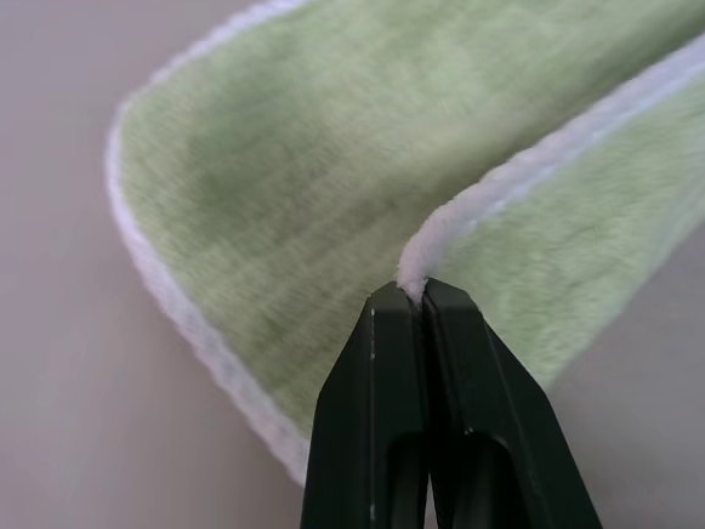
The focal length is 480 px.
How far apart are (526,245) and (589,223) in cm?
1.8

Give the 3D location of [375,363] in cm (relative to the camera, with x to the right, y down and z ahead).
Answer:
(0.3, 1.4, 6.7)

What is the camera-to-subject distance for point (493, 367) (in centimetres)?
6.6

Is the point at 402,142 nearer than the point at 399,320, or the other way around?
the point at 399,320

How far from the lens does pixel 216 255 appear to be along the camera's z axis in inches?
4.52

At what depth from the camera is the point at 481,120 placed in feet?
0.427

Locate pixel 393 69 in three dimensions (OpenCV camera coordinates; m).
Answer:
(0.012, -0.057, 0.138)

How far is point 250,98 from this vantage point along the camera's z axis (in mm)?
132

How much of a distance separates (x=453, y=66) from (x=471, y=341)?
0.099 m

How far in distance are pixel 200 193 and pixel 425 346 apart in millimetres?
74

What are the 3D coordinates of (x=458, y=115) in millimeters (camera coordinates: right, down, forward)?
(29, -41, 132)

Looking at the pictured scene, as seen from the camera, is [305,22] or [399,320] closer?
[399,320]

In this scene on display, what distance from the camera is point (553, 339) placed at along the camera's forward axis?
0.351 feet

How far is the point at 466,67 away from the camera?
0.139 metres

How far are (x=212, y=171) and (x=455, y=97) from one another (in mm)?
70

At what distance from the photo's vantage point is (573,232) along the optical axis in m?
0.110

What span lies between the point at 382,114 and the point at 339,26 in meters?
0.035

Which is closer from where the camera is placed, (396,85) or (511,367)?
(511,367)

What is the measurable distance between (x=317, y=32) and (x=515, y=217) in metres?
0.084

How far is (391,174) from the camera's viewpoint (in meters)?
0.124

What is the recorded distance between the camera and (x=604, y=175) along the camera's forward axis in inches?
4.45
